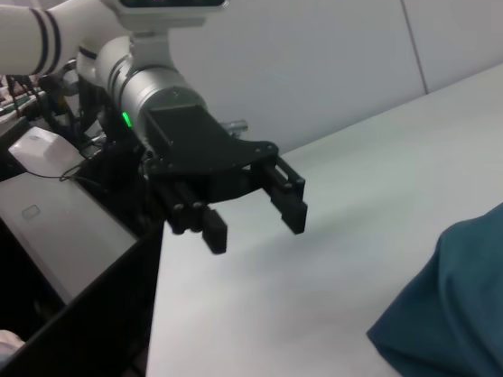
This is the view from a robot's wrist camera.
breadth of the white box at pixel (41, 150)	0.16 m
